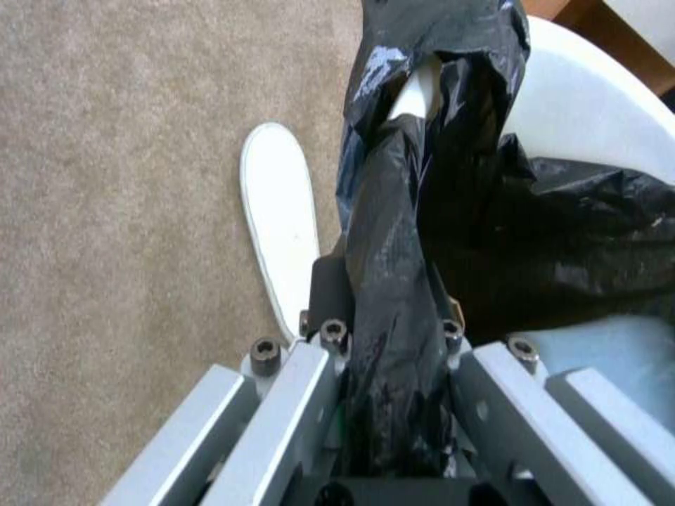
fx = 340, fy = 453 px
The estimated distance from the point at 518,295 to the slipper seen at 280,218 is 34.6 centimetres.
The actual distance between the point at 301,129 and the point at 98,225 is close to 31.3 centimetres.
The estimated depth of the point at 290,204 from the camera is 49.8 centimetres.
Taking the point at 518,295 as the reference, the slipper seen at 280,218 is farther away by 28.7 centimetres.
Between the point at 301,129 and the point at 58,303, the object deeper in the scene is the point at 301,129.
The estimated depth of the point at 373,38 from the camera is 10.6 centimetres.
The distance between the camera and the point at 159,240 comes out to 43.5 centimetres.
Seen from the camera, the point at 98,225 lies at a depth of 40.7 centimetres.
